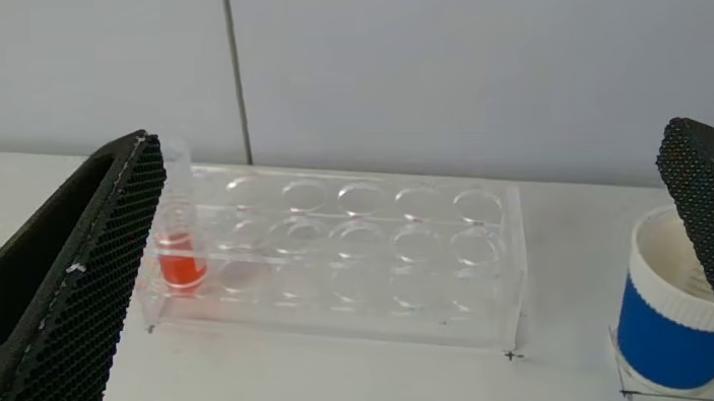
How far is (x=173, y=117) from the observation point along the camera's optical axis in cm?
55.2

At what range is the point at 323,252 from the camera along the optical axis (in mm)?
463

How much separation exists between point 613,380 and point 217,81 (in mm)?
356

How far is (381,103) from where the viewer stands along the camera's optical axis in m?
0.522

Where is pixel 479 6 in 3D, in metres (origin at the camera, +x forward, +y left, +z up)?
(0.464, -0.087, 0.138)

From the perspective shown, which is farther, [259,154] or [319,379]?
[259,154]

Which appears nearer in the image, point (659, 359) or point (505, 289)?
point (659, 359)

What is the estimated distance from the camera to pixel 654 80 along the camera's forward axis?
0.487m

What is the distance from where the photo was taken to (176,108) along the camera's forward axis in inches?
21.48

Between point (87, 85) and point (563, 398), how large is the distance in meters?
0.428

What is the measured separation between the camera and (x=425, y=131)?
0.534m

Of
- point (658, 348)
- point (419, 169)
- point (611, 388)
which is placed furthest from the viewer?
point (419, 169)

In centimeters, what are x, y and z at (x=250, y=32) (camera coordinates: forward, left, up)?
(49.5, 8.0, 12.7)

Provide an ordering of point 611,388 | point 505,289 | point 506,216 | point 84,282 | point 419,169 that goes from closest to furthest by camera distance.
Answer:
1. point 84,282
2. point 611,388
3. point 505,289
4. point 506,216
5. point 419,169

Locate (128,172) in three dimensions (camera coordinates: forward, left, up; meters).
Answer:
(0.110, 0.038, 0.005)

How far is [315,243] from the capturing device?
0.471m

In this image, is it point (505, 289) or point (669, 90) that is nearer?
point (505, 289)

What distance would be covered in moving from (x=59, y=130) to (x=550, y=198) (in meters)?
0.419

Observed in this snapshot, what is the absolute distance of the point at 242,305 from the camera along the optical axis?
43.5cm

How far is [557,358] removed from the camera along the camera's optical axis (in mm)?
405

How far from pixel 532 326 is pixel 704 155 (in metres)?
0.329

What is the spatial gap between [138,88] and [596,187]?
380 millimetres

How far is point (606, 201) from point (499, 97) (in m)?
0.117
